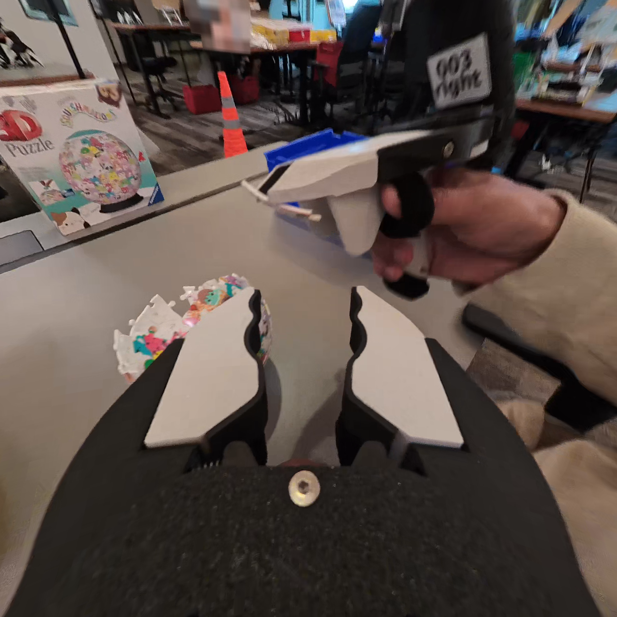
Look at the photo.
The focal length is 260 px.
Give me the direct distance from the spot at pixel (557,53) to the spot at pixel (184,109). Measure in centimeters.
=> roughly 427.2 centimeters
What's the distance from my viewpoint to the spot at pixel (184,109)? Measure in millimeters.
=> roughly 3831 millimeters
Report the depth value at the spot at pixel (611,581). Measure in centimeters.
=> roughly 15.4 centimeters
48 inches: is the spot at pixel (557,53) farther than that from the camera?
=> yes
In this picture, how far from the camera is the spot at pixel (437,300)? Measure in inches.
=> roughly 14.4 inches
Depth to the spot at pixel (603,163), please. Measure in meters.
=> roughly 2.643 meters
